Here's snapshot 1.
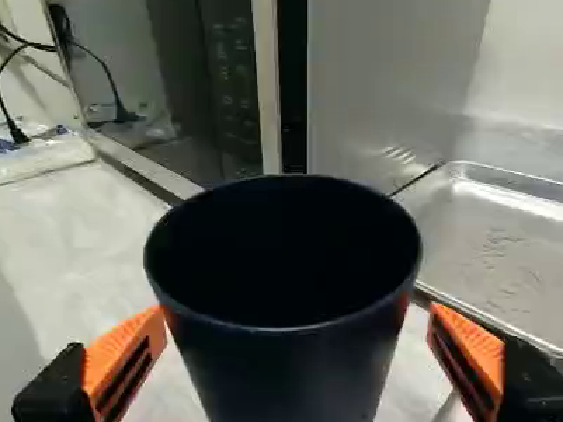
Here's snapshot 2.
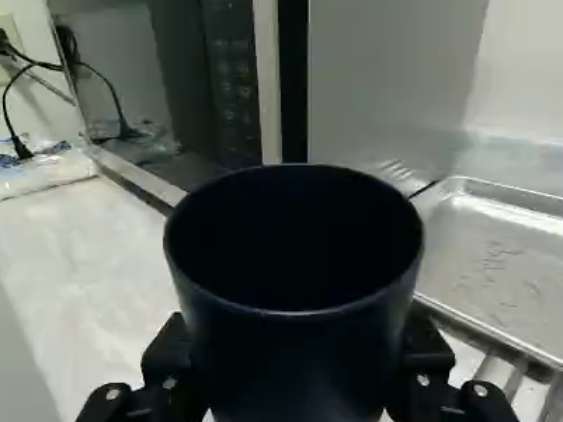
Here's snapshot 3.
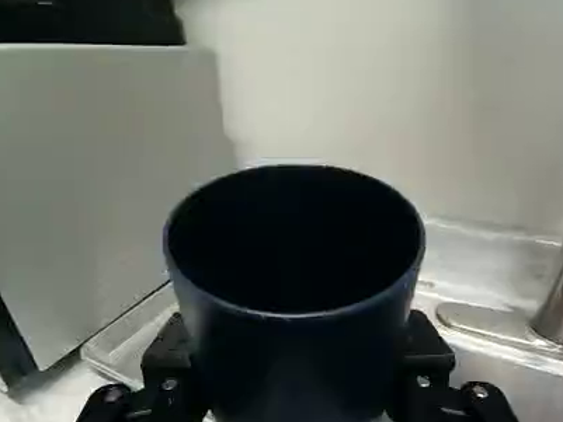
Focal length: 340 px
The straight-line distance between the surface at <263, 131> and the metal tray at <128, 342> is 38 centimeters.
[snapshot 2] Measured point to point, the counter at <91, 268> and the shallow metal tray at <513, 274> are 47 centimeters apart.
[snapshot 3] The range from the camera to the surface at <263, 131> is 58 centimeters.
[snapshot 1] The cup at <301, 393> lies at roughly 9 centimeters from the camera.
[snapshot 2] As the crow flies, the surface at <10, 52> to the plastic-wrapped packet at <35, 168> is 23 centimeters.
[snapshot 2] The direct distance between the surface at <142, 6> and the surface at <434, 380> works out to 38 centimeters.
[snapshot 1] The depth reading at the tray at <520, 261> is 35 centimeters.
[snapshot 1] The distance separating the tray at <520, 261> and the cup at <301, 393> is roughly 36 centimeters.
